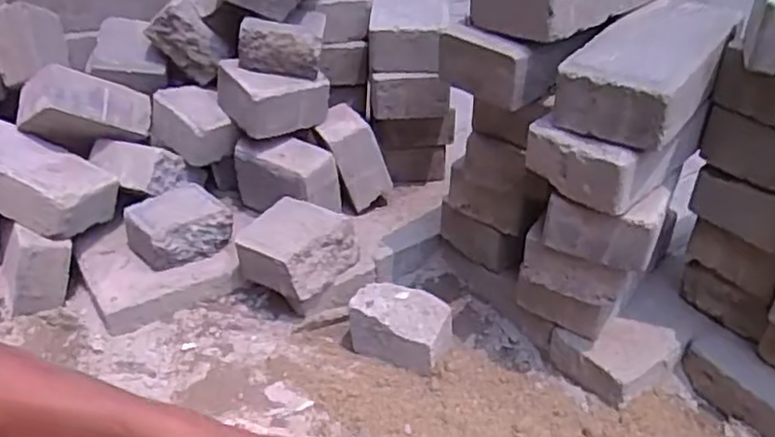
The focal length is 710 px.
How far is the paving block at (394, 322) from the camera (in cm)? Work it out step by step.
Edges: (349, 329), (452, 329)
Actual size ≈ 12.2 cm
Size in the image = 452 − 349 = 103 px
Depth = focal length × actual size / size in the image = 710 × 12.2 / 103 = 84.1 cm
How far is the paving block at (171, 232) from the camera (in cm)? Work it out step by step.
Edges: (130, 248), (230, 208)
Actual size ≈ 13.9 cm
Size in the image = √((230 − 130)² + (248 − 208)²) = 108 px
Depth = focal length × actual size / size in the image = 710 × 13.9 / 108 = 91.4 cm
